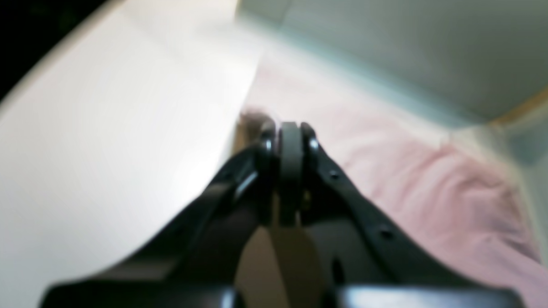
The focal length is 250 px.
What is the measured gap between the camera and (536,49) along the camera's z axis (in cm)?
53.8

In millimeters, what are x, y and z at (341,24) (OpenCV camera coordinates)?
(162, -311, 587)

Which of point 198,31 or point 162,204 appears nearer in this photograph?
point 162,204

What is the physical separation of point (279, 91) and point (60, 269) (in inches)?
15.80

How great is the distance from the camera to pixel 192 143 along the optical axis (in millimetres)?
361

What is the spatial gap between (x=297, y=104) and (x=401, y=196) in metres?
0.25

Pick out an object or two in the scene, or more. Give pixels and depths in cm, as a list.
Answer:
- t-shirt (396,177): 45.3 cm

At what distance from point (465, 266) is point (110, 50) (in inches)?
27.20

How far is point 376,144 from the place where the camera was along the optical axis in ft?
1.59

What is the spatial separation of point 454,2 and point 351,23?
0.21 meters

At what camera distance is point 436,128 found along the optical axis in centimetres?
59.1

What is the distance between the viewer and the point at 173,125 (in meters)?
0.37

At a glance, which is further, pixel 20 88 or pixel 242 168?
pixel 20 88

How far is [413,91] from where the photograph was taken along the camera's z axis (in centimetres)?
65.7

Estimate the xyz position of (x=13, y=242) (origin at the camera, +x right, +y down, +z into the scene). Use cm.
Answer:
(-25.1, 8.6, 24.1)

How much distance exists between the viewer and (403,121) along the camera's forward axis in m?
0.56

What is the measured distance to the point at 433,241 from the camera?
405mm

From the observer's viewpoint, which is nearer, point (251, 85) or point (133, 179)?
point (133, 179)
